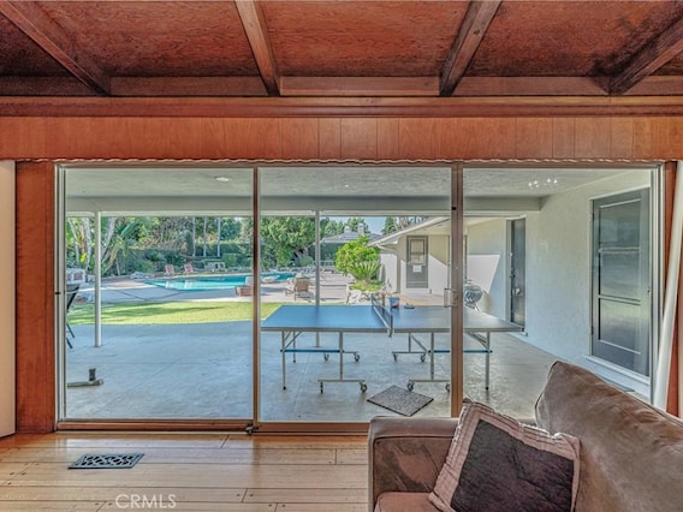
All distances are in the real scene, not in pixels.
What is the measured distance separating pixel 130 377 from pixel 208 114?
293 cm

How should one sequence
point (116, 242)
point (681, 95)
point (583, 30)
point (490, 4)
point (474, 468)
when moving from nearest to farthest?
point (474, 468) → point (490, 4) → point (583, 30) → point (681, 95) → point (116, 242)

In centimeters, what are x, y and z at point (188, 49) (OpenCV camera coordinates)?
(-94, -127, 226)

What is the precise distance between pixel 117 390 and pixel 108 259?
1289mm

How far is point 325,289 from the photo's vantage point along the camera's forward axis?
12.2 ft

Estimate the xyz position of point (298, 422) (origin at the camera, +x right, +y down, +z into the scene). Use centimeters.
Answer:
(-33, 130, 285)

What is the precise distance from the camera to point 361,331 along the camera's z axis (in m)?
3.47

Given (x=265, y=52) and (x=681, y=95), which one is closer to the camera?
(x=265, y=52)

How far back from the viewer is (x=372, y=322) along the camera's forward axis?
3618 millimetres

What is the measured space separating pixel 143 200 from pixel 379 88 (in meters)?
2.73

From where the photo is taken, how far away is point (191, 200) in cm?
375

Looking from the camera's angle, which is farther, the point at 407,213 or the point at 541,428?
the point at 407,213

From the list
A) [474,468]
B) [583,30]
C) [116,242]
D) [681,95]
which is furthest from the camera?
[116,242]

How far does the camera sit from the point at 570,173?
3076 mm

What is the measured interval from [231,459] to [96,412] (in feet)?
4.78

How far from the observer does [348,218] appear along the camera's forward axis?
11.9ft

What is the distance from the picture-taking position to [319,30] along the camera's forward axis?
204cm

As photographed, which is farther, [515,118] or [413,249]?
[413,249]

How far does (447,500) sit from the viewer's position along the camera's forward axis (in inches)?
50.2

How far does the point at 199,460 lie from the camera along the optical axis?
2.43 m

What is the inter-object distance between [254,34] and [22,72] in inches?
74.1

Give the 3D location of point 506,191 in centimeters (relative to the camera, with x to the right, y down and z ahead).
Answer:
(170, -66, 373)

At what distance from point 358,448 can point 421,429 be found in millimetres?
1276
